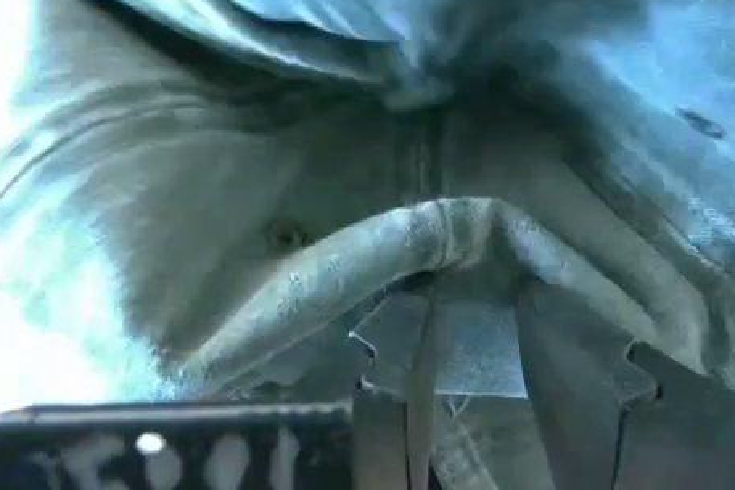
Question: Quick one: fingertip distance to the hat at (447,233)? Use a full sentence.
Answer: Measured from the fingertips, the hat at (447,233) is 1.8 cm away.

